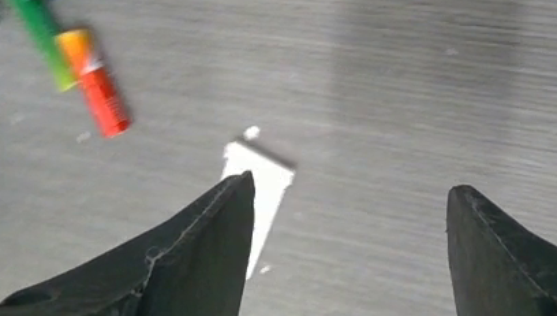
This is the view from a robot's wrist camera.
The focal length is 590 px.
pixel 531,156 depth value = 19 centimeters.
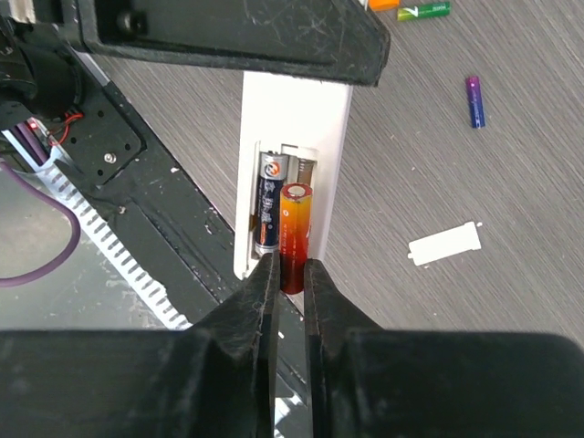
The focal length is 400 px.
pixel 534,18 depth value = 32 centimeters.
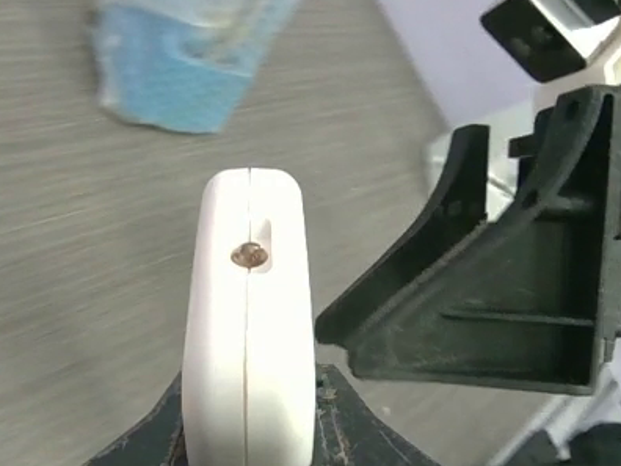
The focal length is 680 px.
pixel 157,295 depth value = 47 centimeters.
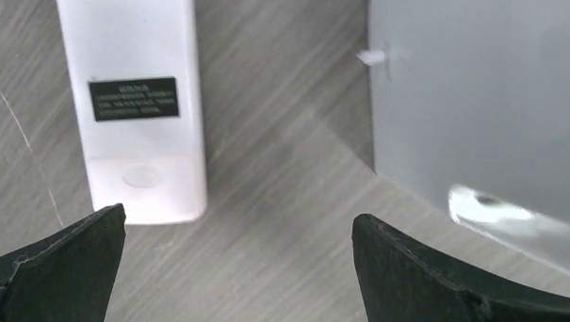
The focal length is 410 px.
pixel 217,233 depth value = 21 centimeters.
